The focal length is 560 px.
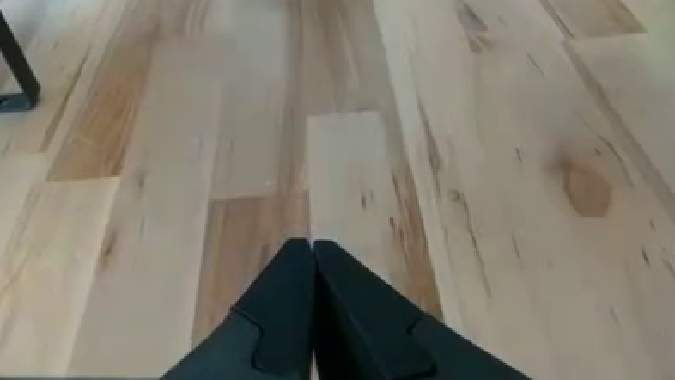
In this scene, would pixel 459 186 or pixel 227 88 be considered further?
pixel 227 88

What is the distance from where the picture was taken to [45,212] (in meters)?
0.237

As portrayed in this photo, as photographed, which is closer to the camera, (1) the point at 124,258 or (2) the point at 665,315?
(2) the point at 665,315

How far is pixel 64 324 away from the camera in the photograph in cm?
19.9

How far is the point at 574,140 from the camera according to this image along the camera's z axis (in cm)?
25.4

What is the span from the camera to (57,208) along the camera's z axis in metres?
0.239

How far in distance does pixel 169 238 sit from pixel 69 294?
0.146 ft

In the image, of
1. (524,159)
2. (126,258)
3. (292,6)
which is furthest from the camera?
(292,6)

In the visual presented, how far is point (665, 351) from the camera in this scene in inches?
7.41

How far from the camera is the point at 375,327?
7.2cm

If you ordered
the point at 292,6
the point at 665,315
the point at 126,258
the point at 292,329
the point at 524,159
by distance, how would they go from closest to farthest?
the point at 292,329 → the point at 665,315 → the point at 126,258 → the point at 524,159 → the point at 292,6

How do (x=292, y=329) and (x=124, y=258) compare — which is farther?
(x=124, y=258)

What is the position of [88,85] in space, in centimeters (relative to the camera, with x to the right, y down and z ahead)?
(-14.2, -6.0, 30.2)

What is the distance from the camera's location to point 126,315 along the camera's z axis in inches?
7.94

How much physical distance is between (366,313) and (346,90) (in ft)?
0.721

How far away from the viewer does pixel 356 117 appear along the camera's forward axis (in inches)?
10.68

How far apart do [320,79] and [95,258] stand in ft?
0.473

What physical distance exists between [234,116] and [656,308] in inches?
7.52

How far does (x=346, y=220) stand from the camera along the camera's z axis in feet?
0.749

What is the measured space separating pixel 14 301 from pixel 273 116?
0.142 m

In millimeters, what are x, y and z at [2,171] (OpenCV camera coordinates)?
(-166, -9, 257)

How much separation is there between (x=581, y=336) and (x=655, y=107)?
0.127 m

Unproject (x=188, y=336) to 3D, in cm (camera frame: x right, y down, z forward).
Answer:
(-5.4, 5.2, 19.6)
